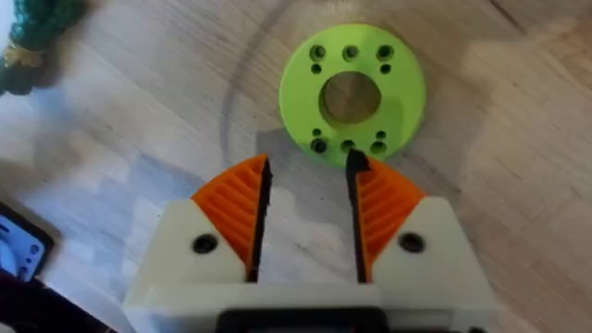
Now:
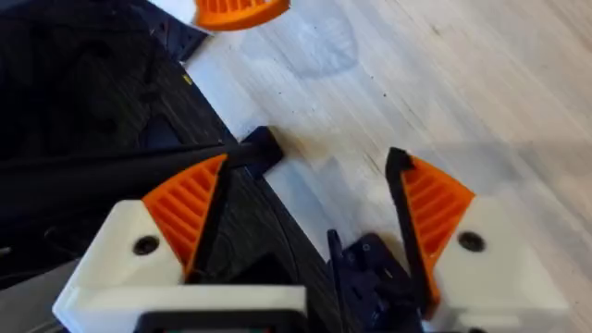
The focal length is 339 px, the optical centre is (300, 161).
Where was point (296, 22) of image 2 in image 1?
[140, 235]
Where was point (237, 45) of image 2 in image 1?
[80, 257]
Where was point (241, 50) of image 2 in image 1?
[88, 261]
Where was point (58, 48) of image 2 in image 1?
out of view
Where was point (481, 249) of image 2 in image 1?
on the gripper
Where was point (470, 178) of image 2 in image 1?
out of view
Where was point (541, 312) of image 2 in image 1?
on the gripper
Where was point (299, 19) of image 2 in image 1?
[142, 232]
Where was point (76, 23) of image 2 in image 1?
out of view
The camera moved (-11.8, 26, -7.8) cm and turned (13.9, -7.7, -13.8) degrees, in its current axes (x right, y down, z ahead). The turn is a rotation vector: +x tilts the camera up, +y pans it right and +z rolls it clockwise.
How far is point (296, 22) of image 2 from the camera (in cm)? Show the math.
In image 1: (140, 235)
Lens distortion: small
Corrected for the turn = (140, 235) rotated by (-13.9, 7.7, 13.8) degrees = (161, 283)
Parallax in y = 283 - 22 = 261 px
Pixels from centre = 283 - 161 = 122 px
Depth = (focal length * move down - pixels from centre * move ahead) / parallax = (339 * 26 - 122 * (-7.8)) / 261 = (8814 - (-951.6)) / 261 = 9765.6 / 261 = 37.4 cm
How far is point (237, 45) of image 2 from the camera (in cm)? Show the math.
In image 1: (80, 257)
Lens distortion: small
Corrected for the turn = (80, 257) rotated by (-13.9, 7.7, 13.8) degrees = (100, 289)
Parallax in y = 289 - 45 = 244 px
Pixels from centre = 289 - 161 = 128 px
Depth = (focal length * move down - pixels from centre * move ahead) / parallax = (339 * 26 - 128 * (-7.8)) / 244 = (8814 - (-998.4)) / 244 = 9812.4 / 244 = 40.2 cm
